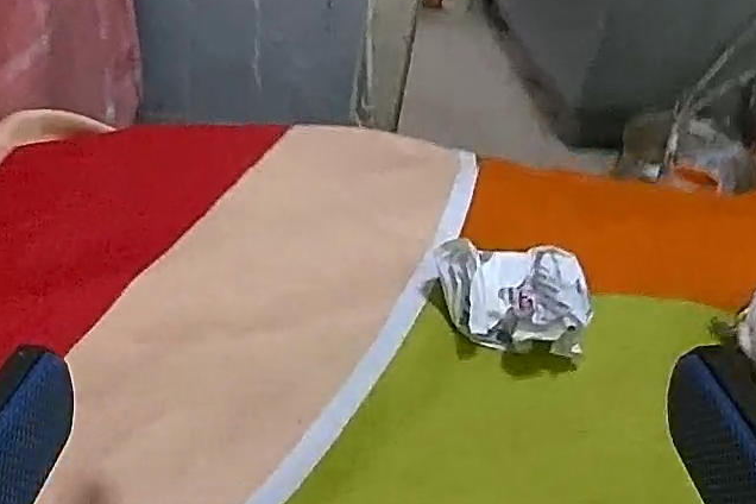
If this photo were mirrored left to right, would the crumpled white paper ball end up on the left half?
Yes
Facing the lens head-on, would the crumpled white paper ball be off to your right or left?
Left
